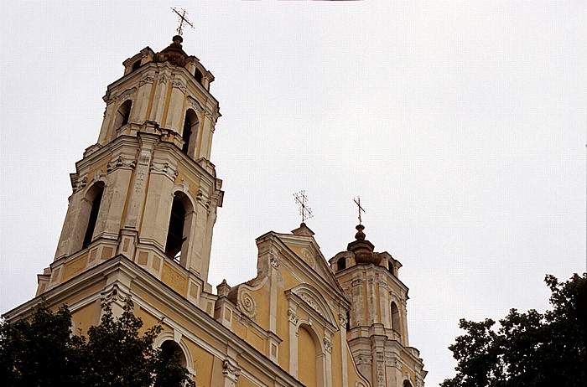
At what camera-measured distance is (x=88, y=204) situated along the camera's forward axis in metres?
22.6

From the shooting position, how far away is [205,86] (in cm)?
2698

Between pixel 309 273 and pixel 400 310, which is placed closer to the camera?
pixel 309 273

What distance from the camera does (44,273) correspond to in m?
21.2

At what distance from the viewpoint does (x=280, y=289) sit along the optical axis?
24.4 meters

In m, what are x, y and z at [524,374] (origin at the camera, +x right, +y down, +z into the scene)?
(4.91, 3.86, 16.64)

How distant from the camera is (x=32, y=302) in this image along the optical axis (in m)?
20.1

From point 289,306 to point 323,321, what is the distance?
184 cm

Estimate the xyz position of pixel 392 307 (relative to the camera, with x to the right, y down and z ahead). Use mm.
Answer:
(4165, 4798, 32812)

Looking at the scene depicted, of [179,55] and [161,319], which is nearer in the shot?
[161,319]

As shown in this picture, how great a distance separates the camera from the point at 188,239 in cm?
2208

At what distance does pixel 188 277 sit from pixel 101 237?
2.56m

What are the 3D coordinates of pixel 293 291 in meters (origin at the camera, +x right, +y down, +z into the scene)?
(-0.01, 3.09, 24.77)

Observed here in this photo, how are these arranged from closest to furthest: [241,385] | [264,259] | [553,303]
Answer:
[553,303], [241,385], [264,259]

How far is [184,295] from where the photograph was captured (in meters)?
20.6

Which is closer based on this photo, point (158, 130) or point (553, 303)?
point (553, 303)

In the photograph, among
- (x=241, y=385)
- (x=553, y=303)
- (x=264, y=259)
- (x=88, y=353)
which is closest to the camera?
(x=88, y=353)

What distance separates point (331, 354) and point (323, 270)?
10.00ft

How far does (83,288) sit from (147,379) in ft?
18.0

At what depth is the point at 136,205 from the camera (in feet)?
69.4

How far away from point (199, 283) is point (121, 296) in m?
3.24

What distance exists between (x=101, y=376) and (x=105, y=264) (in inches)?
209

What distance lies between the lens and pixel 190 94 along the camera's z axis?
1013 inches
